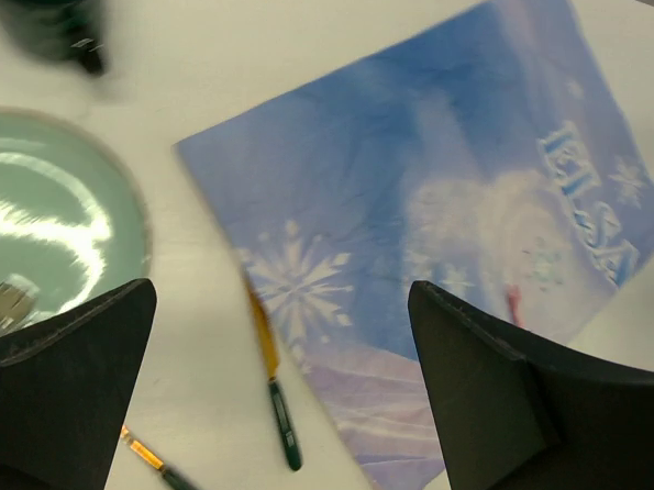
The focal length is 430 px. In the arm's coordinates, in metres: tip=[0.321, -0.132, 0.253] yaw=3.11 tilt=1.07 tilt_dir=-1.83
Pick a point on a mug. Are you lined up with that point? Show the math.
Mug: at (50, 7)
Spot straight below the gripper: (184, 293)
Error right in the image: about -0.105 m
Error up in the image: about 0.179 m
Image right, in the arm's axes = (cos(yaw), sin(yaw)) = (cos(3.11), sin(3.11)) = (-1.000, 0.032)
Image up, in the arm's axes = (-sin(yaw), cos(yaw)) = (-0.032, -1.000)
Move = error right * image right + error up * image up = -0.105 * (-1.000, 0.032) + 0.179 * (-0.032, -1.000) = (0.099, -0.182) m
Goal = tip + move = (0.321, -0.132) + (0.099, -0.182) = (0.420, -0.314) m
Length of the move = sqrt(0.099^2 + (-0.182)^2) = 0.207 m
Lined up (within 0.02 m)? 0.207 >= 0.02, so no
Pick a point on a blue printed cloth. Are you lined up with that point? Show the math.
Blue printed cloth: at (464, 159)
Spot straight below the gripper: (184, 293)
Error right in the image: about 0.299 m
Error up in the image: about 0.153 m
Image right, in the arm's axes = (cos(yaw), sin(yaw)) = (cos(3.11), sin(3.11)) = (-1.000, 0.032)
Image up, in the arm's axes = (-sin(yaw), cos(yaw)) = (-0.032, -1.000)
Move = error right * image right + error up * image up = 0.299 * (-1.000, 0.032) + 0.153 * (-0.032, -1.000) = (-0.304, -0.143) m
Goal = tip + move = (0.321, -0.132) + (-0.304, -0.143) = (0.017, -0.275) m
Length of the move = sqrt((-0.304)^2 + (-0.143)^2) = 0.336 m
Lined up (within 0.02 m)? 0.336 >= 0.02, so no
